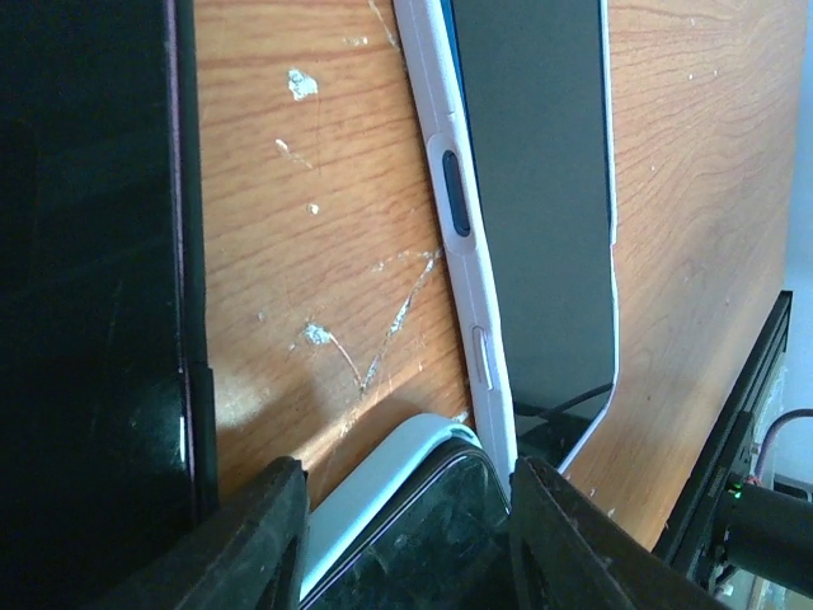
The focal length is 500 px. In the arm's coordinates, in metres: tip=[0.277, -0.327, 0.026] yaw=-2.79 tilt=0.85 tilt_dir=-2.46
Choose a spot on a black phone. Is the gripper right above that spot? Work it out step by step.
Black phone: at (108, 473)
Going straight down, the gripper lands at: (361, 464)
Error right in the picture: about -0.047 m
Error up in the picture: about 0.019 m
Picture right, in the arm's axes = (cos(yaw), sin(yaw)) = (cos(-2.79), sin(-2.79)) = (-0.939, -0.344)
Picture up, in the arm's axes = (-sin(yaw), cos(yaw)) = (0.344, -0.939)
Move = error right * picture right + error up * picture up = -0.047 * (-0.939, -0.344) + 0.019 * (0.344, -0.939) = (0.051, -0.002) m
Target = tip + move = (0.277, -0.327) + (0.051, -0.002) = (0.328, -0.329) m
Distance to move = sqrt(0.051^2 + (-0.002)^2) = 0.051 m
Lined up (within 0.02 m)? 0.051 >= 0.02, so no
